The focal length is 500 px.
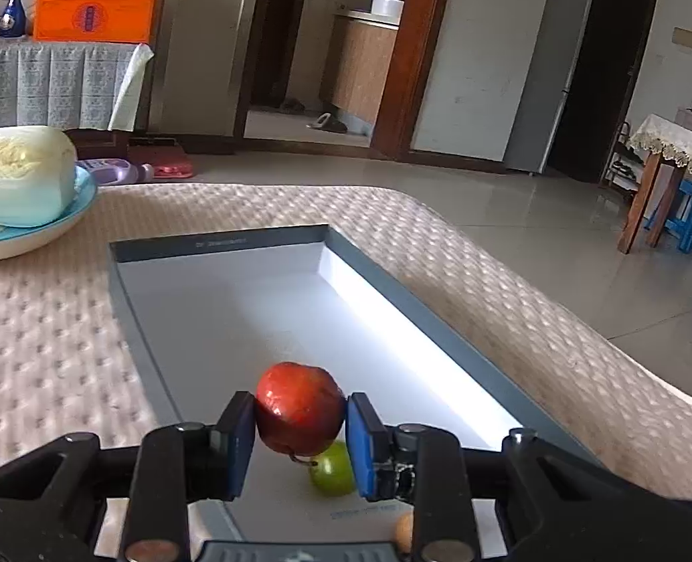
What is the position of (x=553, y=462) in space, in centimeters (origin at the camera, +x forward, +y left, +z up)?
(8.8, -4.2, -3.5)

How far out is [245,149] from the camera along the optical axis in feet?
7.78

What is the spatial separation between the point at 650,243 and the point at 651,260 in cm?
18.7

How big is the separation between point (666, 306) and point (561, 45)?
6.357 feet

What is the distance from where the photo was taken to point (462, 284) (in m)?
0.46

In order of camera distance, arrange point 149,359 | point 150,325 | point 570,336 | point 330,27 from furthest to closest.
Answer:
point 330,27 → point 570,336 → point 150,325 → point 149,359

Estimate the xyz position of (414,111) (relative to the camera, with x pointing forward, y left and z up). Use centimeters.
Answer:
(266.4, -39.2, 94.2)

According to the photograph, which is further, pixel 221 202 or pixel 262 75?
pixel 262 75

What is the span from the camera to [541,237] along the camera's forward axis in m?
2.40

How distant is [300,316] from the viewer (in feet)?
1.14

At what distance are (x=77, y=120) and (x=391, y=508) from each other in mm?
1680

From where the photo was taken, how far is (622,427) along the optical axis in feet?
1.05

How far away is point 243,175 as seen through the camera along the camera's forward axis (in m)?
2.09

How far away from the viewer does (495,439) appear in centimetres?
27.4

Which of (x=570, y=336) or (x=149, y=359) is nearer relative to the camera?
(x=149, y=359)

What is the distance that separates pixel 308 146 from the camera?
8.667ft

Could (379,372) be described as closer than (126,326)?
No

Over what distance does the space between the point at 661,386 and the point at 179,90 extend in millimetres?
2069

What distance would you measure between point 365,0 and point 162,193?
351.4 cm

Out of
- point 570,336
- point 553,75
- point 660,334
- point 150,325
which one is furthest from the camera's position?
point 553,75

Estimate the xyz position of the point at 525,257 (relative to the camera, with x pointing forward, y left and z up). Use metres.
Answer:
(2.089, -0.787, 0.105)

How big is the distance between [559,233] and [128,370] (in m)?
2.62

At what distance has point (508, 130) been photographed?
122.21 inches
